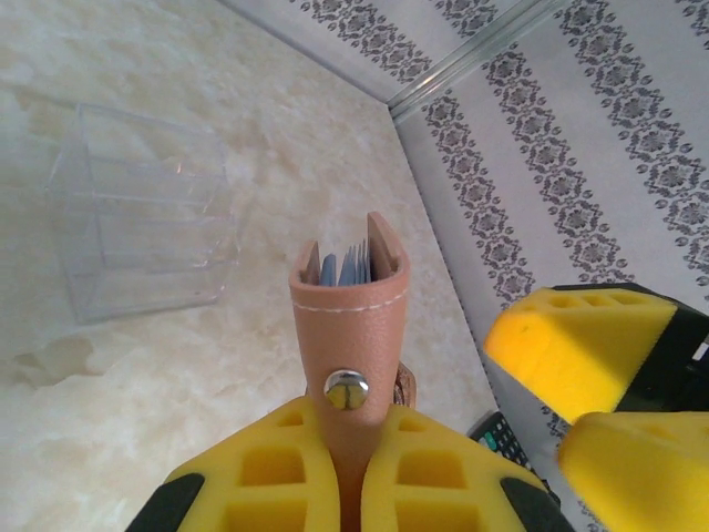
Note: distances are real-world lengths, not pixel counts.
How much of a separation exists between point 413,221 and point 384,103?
31.1cm

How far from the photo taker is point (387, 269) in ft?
0.258

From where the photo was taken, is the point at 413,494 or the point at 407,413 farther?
the point at 407,413

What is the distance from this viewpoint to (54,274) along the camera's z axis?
267mm

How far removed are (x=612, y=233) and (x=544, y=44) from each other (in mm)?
344

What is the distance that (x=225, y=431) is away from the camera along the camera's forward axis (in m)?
0.312

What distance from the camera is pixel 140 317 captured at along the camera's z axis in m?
0.298

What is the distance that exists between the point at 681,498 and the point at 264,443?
0.255ft

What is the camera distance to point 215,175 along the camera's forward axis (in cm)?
40.7

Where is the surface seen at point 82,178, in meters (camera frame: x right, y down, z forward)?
(-0.187, -0.064, 0.305)

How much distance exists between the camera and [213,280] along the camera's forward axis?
35.7cm

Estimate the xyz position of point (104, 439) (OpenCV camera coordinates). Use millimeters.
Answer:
(-142, 99, 252)

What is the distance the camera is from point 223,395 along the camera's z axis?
32.2cm

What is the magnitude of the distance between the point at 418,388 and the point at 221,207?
31.2 cm

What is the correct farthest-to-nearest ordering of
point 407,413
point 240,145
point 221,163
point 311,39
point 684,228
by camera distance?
point 311,39 → point 684,228 → point 240,145 → point 221,163 → point 407,413

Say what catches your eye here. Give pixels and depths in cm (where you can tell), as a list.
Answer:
- clear plastic sleeve (143, 211)
- snap (345, 388): 6.6 cm

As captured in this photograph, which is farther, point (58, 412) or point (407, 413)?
point (58, 412)

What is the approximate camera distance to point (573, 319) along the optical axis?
14.4cm
